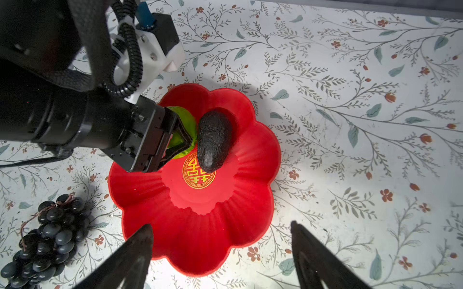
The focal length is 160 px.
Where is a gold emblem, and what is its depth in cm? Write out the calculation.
Location: (198, 179)
Edges: (184, 161), (208, 184)
Span in the image = √((208 − 184)² + (184 − 161)²) = 33 px
True span ≈ 5.7 cm
Distance = focal length × true span ÷ span in the image = 160 × 5.7 ÷ 33 = 27.6 cm
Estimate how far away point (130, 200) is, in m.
0.245
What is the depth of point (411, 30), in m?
0.290
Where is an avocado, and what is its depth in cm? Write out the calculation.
Location: (214, 127)
Edges: (213, 171), (215, 109)
Span in the image = √((215 − 213)² + (171 − 109)²) = 62 px
True span ≈ 8.8 cm
Distance = focal length × true span ÷ span in the image = 160 × 8.8 ÷ 62 = 22.7 cm
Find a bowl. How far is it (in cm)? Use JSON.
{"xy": [208, 214], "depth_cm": 25.8}
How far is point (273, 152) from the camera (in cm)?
22.5
